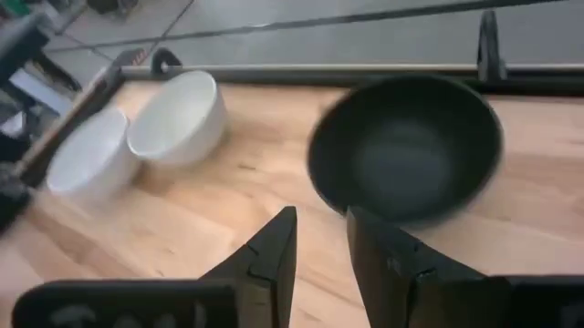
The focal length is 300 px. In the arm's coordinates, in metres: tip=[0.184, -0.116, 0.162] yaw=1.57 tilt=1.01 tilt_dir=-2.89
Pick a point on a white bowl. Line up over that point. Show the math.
White bowl: pixel (175, 132)
Where the gripper would land: (388, 301)
Gap right in the image ≈ -0.283 m
Gap up in the image ≈ 0.265 m
Image right, in the arm's axes = (cos(yaw), sin(yaw)) = (cos(1.57), sin(1.57)) = (0.001, 1.000)
Image up, in the arm's axes = (-sin(yaw), cos(yaw)) = (-1.000, 0.001)
Move = gap right × image right + gap up × image up = -0.283 × (0.001, 1.000) + 0.265 × (-1.000, 0.001) = (-0.265, -0.283) m
Goal = tip + move = (0.184, -0.116) + (-0.265, -0.283) = (-0.081, -0.399) m
Distance to move = √((-0.265)² + (-0.283)²) = 0.388 m
Lined up before moving (within 0.02 m)? 0.388 ≥ 0.02, so no
